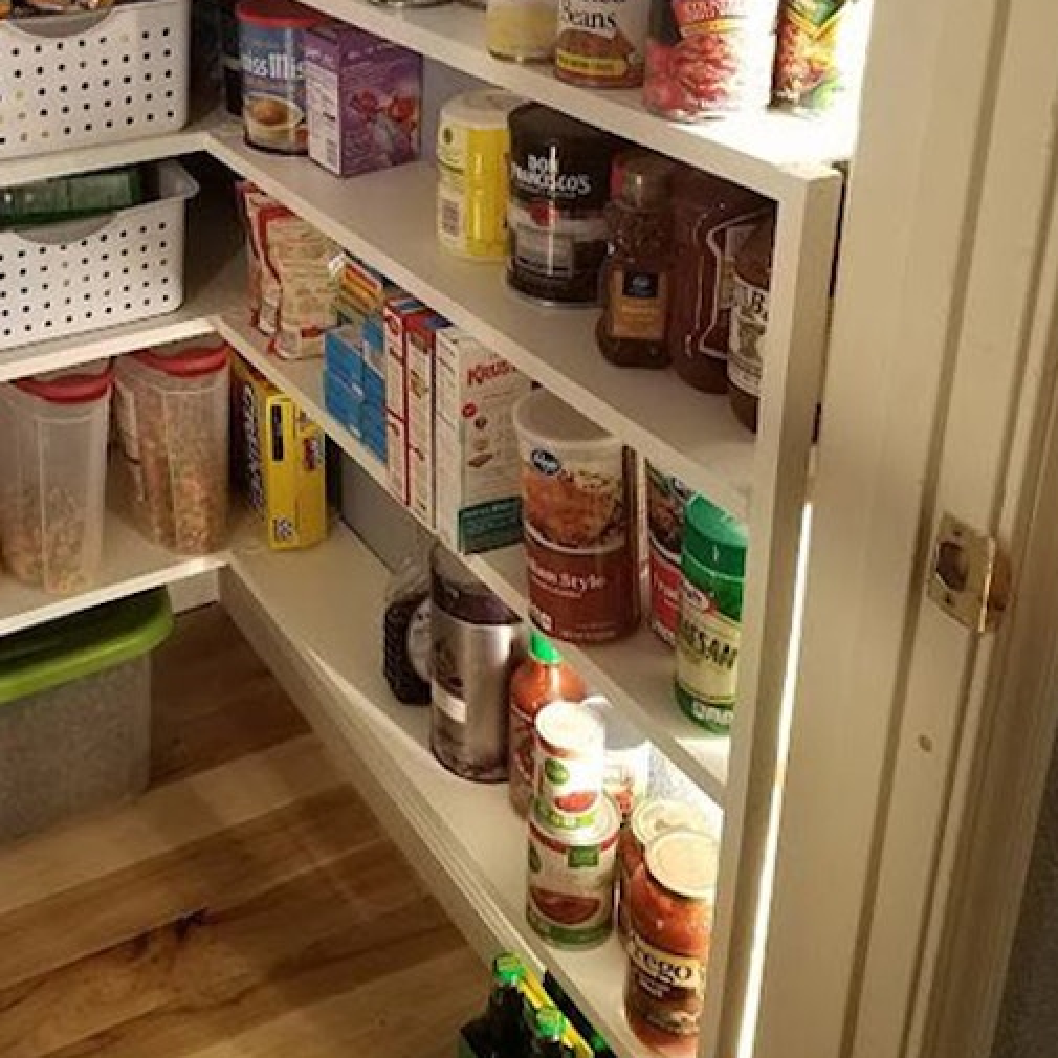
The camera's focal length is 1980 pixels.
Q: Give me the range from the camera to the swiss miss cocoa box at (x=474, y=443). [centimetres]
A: 168.8cm
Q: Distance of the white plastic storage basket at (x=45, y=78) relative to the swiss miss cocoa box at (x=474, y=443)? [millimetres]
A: 587mm
